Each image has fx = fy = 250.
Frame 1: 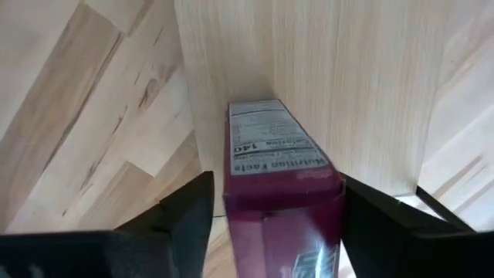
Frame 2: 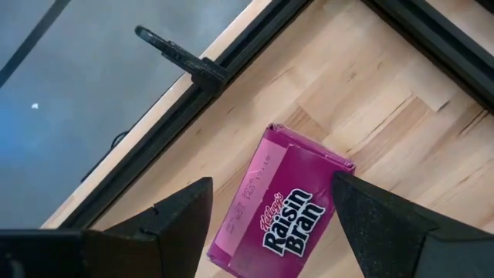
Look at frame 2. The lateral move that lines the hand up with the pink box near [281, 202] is 0.004 meters to the right.
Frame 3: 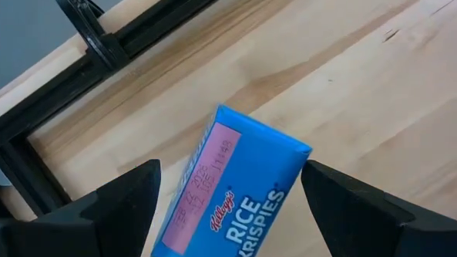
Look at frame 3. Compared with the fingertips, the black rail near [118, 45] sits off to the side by 0.081 meters to the left.
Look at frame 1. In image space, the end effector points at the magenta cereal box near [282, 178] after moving up.
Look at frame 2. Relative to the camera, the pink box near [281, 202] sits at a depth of 0.117 meters.
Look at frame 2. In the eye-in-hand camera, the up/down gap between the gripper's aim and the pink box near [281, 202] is 0.013 meters down.
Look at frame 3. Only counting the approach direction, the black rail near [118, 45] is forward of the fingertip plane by 0.100 meters.
